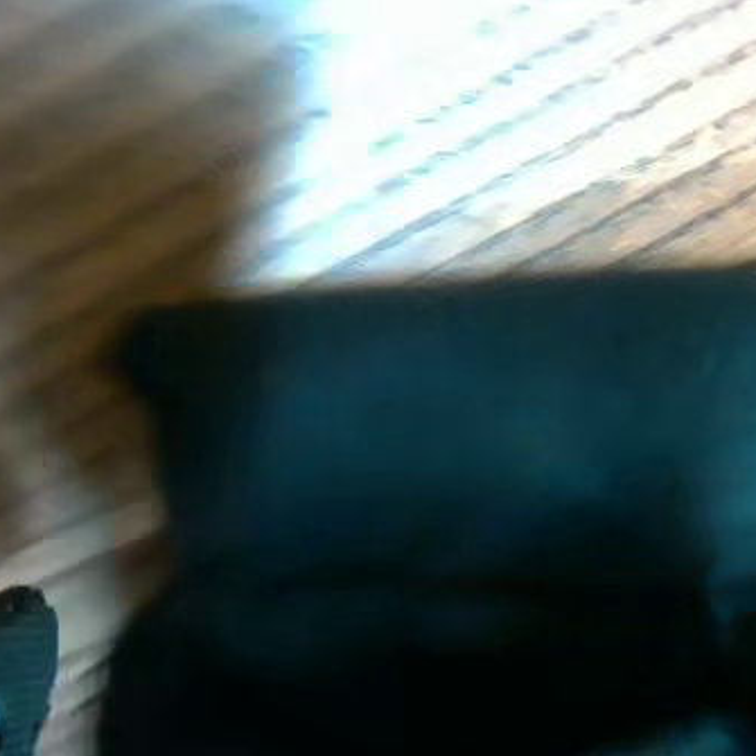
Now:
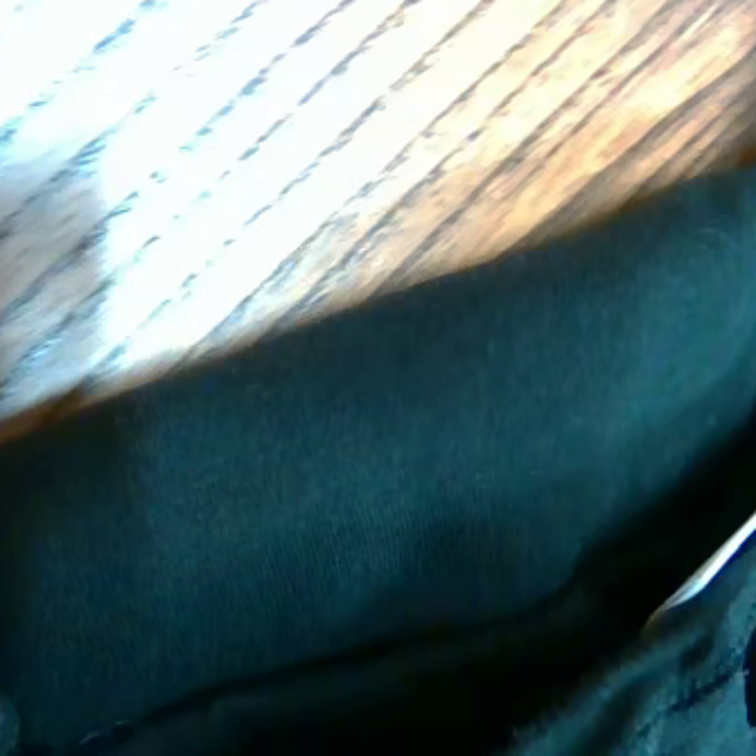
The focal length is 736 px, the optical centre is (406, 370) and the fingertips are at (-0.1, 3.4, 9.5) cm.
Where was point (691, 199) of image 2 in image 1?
out of view
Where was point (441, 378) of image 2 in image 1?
[650, 370]
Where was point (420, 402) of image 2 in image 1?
[624, 389]
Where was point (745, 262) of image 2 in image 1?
out of view
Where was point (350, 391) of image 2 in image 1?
[563, 357]
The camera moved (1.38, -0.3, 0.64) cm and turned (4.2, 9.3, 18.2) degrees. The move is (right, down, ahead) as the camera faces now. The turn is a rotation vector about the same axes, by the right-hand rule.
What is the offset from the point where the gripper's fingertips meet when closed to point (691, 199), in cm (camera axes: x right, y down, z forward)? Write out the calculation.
In image 1: out of view, so can't triangulate
Depth by eye ≈ 14.0 cm
Right of the camera = (x − centre x) × depth / focal length = (691 − 406) × 14.0 / 736 = 5.4 cm
Down from the camera = (y − centre y) × depth / focal length = (199 − 370) × 14.0 / 736 = -3.3 cm
From the fingertips = (right, down, depth) − fingertips = (5.4, -3.3, 14.0) − (-0.1, 3.4, 9.5) = (5.5, -6.7, 4.5) cm
Between the fingers? no
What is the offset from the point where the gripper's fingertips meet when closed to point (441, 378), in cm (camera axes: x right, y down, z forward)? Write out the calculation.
In image 1: (650, 370)
Lens distortion: small
Corrected for the turn = (650, 370) rotated by (-4.2, -9.3, -18.2) degrees = (522, 367)
Parallax in x = 522 − 441 = 81 px
Pixels from centre = 522 − 406 = 116 px
Depth = (focal length × move right − pixels from centre × move ahead) / parallax = (736 × 1.38 − 116 × 0.64) / 81 = (1015.68 − 74.24) / 81 = 941.44 / 81 = 11.6 cm
Right of the camera = (x − centre x) × depth / focal length = (441 − 406) × 11.6 / 736 = 0.6 cm
Down from the camera = (y − centre y) × depth / focal length = (378 − 370) × 11.6 / 736 = 0.1 cm
From the fingertips = (right, down, depth) − fingertips = (0.6, 0.1, 11.6) − (-0.1, 3.4, 9.5) = (0.7, -3.3, 2.1) cm
Between the fingers? no
